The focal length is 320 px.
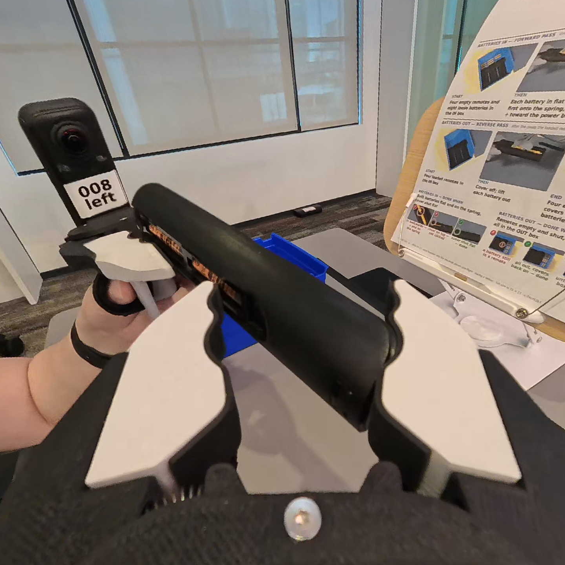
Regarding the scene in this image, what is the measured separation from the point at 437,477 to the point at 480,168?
44.2 cm

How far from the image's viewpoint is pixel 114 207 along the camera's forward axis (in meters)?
0.291

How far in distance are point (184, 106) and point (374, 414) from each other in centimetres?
307.3

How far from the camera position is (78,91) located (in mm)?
2391

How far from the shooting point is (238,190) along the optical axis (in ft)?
9.961

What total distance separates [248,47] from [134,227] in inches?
121.24

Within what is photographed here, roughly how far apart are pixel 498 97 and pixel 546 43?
0.202 ft

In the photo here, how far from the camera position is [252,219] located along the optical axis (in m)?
3.198

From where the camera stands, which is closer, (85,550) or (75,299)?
(85,550)

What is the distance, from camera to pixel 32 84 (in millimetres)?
2280

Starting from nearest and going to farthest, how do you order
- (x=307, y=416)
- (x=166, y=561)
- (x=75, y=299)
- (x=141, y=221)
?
(x=166, y=561) → (x=141, y=221) → (x=307, y=416) → (x=75, y=299)

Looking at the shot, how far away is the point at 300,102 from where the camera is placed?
3.041 meters

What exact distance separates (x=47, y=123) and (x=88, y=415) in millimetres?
239

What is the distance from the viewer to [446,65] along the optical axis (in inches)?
137.93

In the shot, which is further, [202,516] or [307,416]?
[307,416]

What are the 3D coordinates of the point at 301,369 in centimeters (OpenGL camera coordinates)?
(0.7, -3.1, -11.1)

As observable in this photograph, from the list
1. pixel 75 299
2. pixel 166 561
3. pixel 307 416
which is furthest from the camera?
pixel 75 299

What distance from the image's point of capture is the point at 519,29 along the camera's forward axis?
374 millimetres

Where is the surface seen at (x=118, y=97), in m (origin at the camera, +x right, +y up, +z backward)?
(-1.171, 1.334, -2.490)

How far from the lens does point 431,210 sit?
45.4 cm

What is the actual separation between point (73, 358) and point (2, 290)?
2642 mm

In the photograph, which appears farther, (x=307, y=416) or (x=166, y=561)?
(x=307, y=416)

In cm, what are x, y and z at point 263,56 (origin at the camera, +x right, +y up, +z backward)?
(-13.7, 188.3, -277.1)
